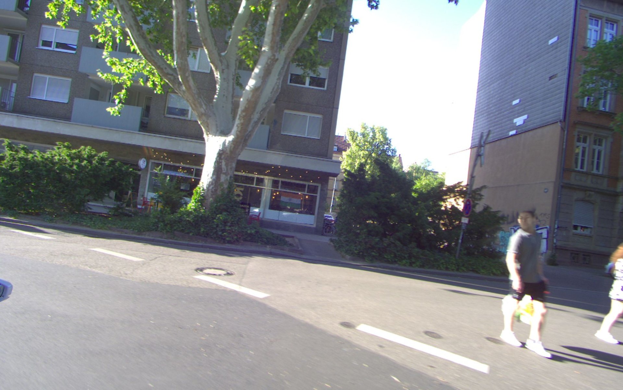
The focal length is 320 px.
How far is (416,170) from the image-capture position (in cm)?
7457

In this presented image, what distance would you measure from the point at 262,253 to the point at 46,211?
303 inches

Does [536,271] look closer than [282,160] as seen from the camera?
Yes

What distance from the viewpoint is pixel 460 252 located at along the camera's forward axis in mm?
11086

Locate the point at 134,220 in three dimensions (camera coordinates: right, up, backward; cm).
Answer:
(-608, -56, -1093)

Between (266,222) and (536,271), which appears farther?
(266,222)

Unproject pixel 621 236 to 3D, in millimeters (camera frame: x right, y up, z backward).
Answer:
(18343, -1841, -19037)

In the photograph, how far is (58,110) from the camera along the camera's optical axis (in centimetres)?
1818

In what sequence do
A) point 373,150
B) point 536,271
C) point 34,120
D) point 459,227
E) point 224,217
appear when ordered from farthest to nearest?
point 373,150 > point 34,120 > point 459,227 > point 224,217 > point 536,271

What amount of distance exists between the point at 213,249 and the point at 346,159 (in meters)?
55.7

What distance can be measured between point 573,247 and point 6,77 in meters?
35.6

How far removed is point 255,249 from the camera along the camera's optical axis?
9.64 metres

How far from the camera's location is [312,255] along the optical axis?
10469 millimetres

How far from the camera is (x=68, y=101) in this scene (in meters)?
18.2

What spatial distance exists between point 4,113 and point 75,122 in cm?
440

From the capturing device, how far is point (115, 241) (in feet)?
28.1

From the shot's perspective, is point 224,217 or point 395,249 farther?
point 395,249

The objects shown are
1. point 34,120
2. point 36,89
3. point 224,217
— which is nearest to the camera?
point 224,217

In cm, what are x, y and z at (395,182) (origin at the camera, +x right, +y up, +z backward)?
(319, 79, -1237)

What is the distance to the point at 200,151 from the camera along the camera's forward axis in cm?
1674

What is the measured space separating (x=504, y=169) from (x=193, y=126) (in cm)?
2140

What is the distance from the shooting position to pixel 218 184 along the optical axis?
406 inches

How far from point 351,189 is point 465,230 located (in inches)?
164
